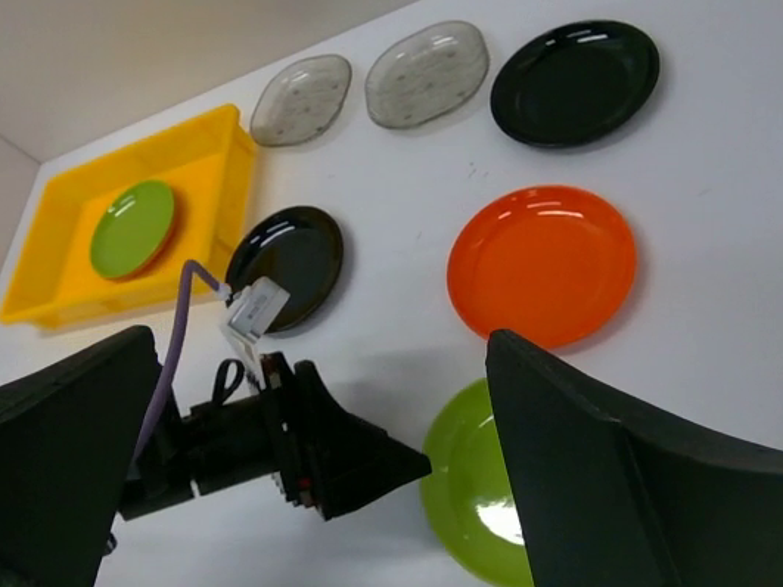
In the frame, which way do you look from the orange plate located at [541, 264] to find the lime green plate located at [466, 491]: down or up?
a. down b. up
a.
In the frame, is the lime green plate located at [466, 491] left or right of the gripper jaws?
a. right b. left
a.
Seen in this image, does the gripper lie left or right of the orange plate located at [541, 264]?
a. left b. right
a.
